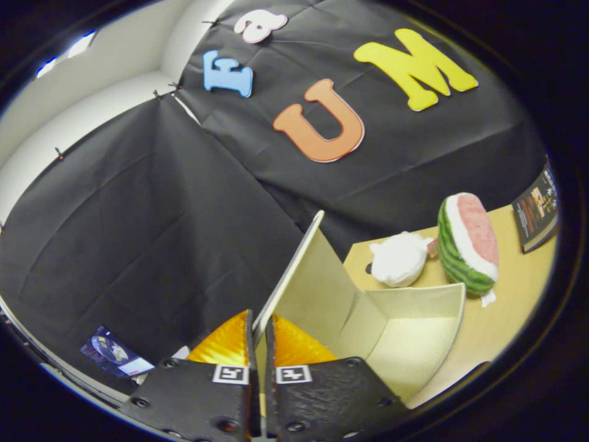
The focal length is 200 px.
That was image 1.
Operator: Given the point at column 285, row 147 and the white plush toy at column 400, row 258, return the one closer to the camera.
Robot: The white plush toy at column 400, row 258 is the nearer one.
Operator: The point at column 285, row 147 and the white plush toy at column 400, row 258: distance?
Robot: 67.3 cm
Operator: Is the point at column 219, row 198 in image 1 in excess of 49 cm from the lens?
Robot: Yes
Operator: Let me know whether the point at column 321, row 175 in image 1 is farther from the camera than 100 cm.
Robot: No
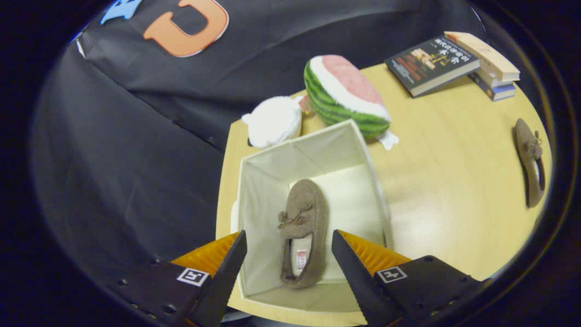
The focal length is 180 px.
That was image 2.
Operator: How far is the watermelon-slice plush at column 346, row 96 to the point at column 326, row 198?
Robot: It's about 23.7 cm.
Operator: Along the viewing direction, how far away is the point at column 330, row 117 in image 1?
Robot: Estimated at 62.2 cm.
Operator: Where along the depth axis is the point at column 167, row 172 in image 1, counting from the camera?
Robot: 76.1 cm, roughly.
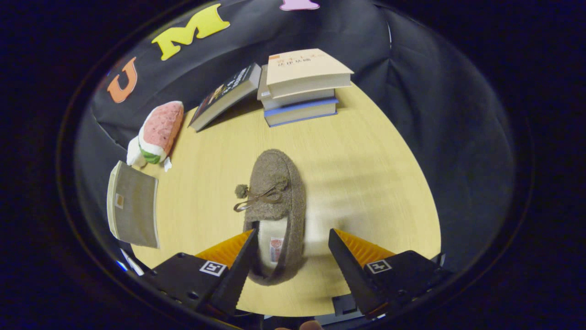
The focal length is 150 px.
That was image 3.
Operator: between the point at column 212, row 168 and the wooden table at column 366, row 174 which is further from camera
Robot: The point at column 212, row 168 sits farther back.
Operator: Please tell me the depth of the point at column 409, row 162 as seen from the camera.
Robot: Approximately 23.3 cm.
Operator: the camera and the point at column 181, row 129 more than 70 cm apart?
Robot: No
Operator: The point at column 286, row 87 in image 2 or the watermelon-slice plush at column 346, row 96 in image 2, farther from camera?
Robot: The point at column 286, row 87 in image 2 is more distant.
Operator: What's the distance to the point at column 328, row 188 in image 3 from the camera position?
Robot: Looks like 24.1 cm.
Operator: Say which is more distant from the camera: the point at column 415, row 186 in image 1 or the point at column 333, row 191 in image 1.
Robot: It's the point at column 333, row 191 in image 1.
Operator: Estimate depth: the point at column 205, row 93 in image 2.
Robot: The point at column 205, row 93 in image 2 sits about 64.4 cm away.
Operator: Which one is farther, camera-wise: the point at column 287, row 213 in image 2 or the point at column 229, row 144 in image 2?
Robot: The point at column 229, row 144 in image 2 is the farther one.
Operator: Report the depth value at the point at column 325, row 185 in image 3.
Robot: Looks like 24.4 cm.
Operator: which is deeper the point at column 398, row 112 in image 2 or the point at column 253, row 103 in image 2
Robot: The more distant is the point at column 253, row 103 in image 2.
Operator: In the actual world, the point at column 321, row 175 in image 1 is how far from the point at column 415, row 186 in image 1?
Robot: Straight line: 39.6 cm.
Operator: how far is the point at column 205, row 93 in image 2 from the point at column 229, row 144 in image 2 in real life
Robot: ~29.7 cm
